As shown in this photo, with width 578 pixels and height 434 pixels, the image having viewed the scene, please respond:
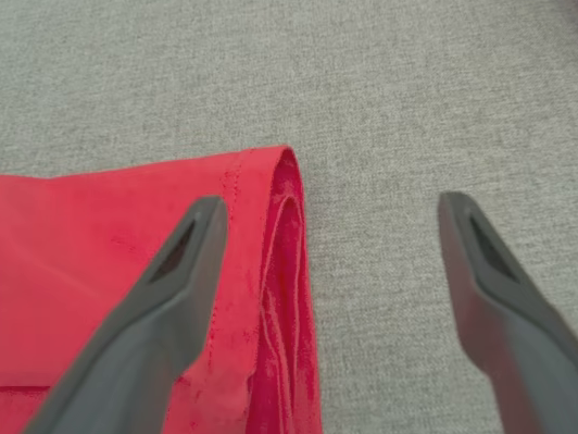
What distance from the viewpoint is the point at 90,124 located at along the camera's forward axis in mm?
230

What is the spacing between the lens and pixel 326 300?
17.2 cm

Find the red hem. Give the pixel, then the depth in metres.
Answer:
[267,233], 0.165 metres

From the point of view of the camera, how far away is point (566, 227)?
16.9 centimetres

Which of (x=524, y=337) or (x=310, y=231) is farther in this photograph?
(x=310, y=231)

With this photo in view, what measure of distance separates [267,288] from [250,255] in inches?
0.46

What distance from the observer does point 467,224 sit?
0.312ft

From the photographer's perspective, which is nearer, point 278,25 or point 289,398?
point 289,398

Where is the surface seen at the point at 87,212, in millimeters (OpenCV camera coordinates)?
(-70, -2, 189)

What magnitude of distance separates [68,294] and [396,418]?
0.105 m

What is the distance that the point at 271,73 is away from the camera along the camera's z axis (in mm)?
225

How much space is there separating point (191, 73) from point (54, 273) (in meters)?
0.105

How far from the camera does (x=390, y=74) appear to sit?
0.213 metres

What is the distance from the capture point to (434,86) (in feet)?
0.676

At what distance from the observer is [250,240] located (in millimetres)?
161

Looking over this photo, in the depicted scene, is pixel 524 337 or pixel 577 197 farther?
pixel 577 197

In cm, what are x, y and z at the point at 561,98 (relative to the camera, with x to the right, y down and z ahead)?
(10.2, -4.4, 19.3)

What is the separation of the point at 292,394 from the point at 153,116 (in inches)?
5.06
